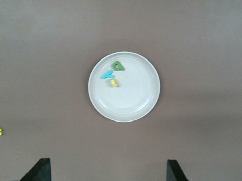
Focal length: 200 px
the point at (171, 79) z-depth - 56.1cm
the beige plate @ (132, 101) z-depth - 57.2cm
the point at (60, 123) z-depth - 59.6cm
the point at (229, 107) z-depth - 57.4cm
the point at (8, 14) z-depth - 52.9cm
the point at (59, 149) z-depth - 61.4cm
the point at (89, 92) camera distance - 54.7cm
